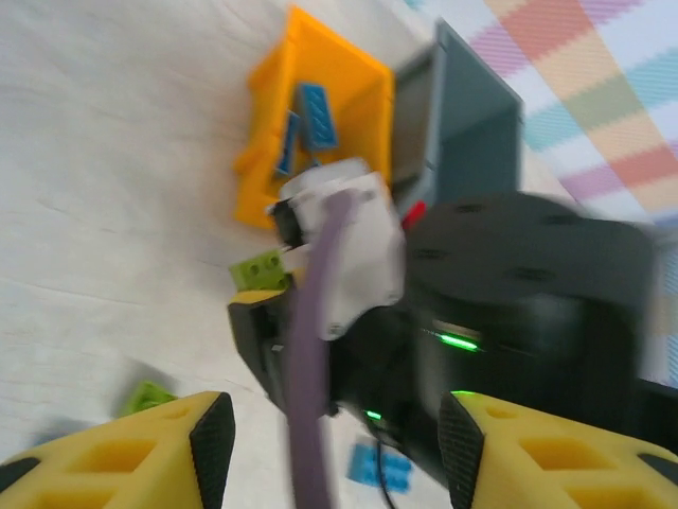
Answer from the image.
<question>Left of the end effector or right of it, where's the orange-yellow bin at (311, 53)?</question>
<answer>left</answer>
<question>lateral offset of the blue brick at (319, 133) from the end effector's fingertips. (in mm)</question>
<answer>For the blue brick at (319, 133): 13 millimetres to the left.</answer>
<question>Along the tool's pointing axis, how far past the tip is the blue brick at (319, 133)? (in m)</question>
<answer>Around 0.356 metres forward.</answer>
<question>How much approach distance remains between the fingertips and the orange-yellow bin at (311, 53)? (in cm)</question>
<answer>Approximately 35.0 centimetres.</answer>
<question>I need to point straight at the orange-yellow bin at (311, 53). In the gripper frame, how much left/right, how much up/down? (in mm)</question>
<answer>To center the orange-yellow bin at (311, 53) on the tool axis, the gripper moves 19 millimetres to the left and 73 millimetres up.</answer>
